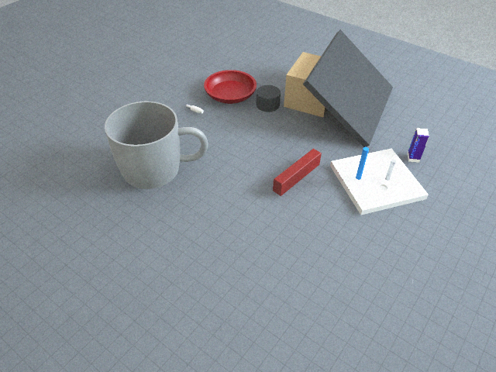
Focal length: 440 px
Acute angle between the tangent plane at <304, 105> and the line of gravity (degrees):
0
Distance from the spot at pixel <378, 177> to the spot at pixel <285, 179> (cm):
13.5
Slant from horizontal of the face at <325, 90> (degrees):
37
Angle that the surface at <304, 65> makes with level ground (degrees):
0
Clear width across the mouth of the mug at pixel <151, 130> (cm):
8.9
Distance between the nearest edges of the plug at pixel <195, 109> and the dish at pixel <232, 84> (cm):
2.8
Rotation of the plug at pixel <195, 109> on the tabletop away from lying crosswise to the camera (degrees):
30
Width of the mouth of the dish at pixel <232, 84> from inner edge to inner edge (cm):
8.1
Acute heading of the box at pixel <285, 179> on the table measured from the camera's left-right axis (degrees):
46
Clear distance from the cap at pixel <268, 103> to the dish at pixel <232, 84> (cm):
0.7
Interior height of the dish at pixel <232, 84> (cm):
1.4
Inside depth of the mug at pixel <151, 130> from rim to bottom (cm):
8.0
